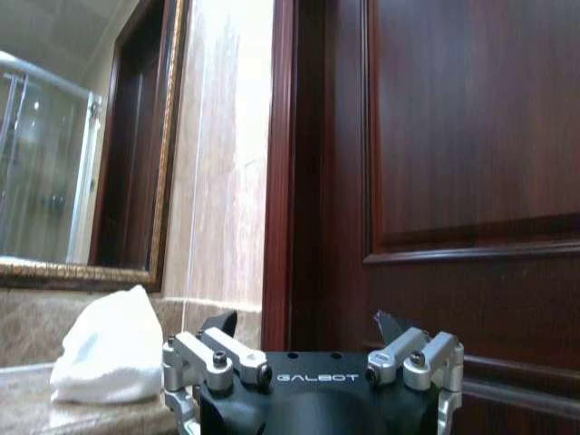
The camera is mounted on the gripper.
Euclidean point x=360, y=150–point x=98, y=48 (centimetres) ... 232
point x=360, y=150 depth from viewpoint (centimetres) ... 67
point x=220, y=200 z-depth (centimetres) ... 87
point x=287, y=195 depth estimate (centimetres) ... 66
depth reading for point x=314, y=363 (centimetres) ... 13
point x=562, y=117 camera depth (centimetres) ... 43
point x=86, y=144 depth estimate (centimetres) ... 203
